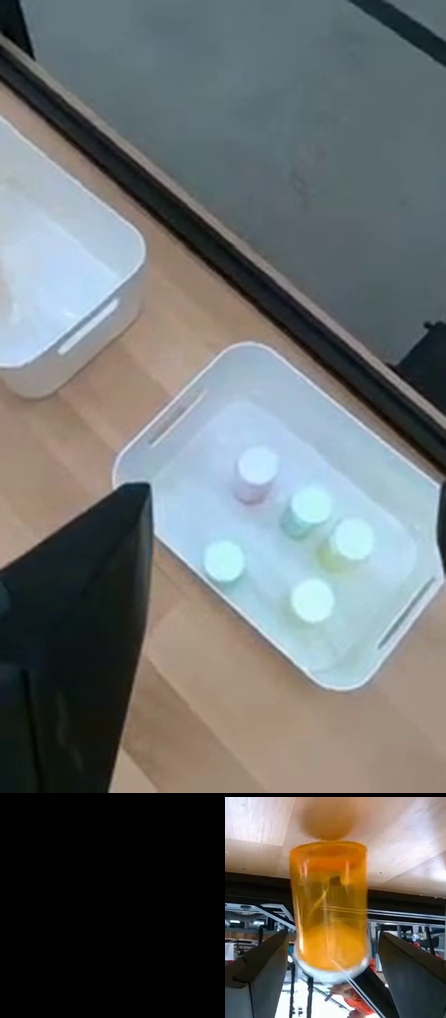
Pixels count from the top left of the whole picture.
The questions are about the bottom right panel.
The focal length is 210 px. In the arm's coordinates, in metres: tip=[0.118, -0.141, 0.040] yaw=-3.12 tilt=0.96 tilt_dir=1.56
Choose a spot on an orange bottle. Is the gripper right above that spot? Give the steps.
Orange bottle: pixel (328, 906)
Going straight down, the gripper lands at: (331, 930)
Error right in the picture ≈ -0.002 m
Error up in the picture ≈ 0.002 m
Picture right, in the arm's axes = (cos(yaw), sin(yaw)) = (cos(-3.12), sin(-3.12)) = (-1.000, -0.022)
Picture up, in the arm's axes = (-sin(yaw), cos(yaw)) = (0.022, -1.000)
Move = error right * picture right + error up * picture up = -0.002 * (-1.000, -0.022) + 0.002 * (0.022, -1.000) = (0.002, -0.002) m
New position = tip + move = (0.118, -0.141) + (0.002, -0.002) = (0.120, -0.143) m
Length of the move = sqrt(0.002^2 + (-0.002)^2) = 0.003 m
Lined up (within 0.02 m)? 0.003 < 0.02, so yes
